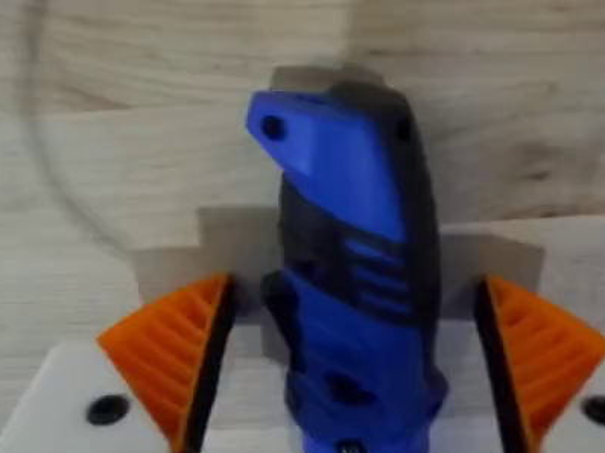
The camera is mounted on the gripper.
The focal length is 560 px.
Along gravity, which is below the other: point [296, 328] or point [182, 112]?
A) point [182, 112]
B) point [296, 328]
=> A
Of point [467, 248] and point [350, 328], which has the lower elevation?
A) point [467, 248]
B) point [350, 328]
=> A
